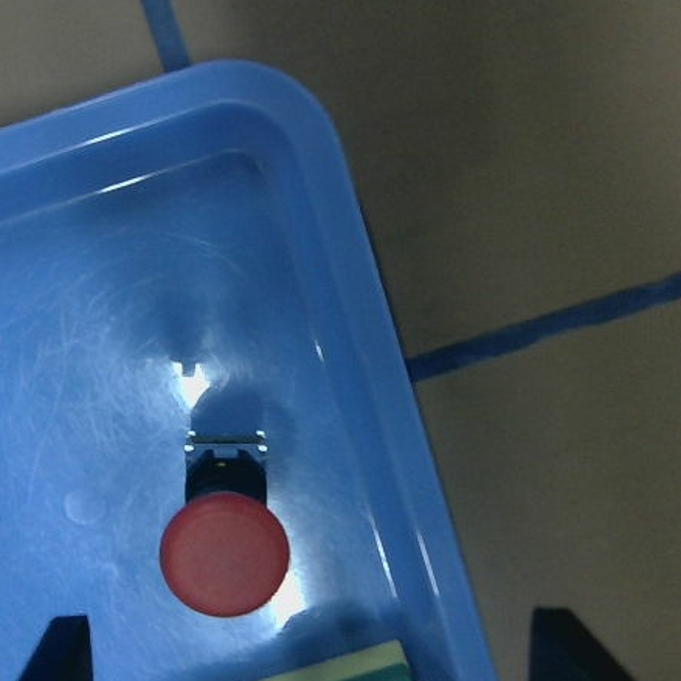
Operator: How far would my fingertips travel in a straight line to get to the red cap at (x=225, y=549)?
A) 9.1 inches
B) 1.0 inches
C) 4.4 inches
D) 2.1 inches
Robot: D)
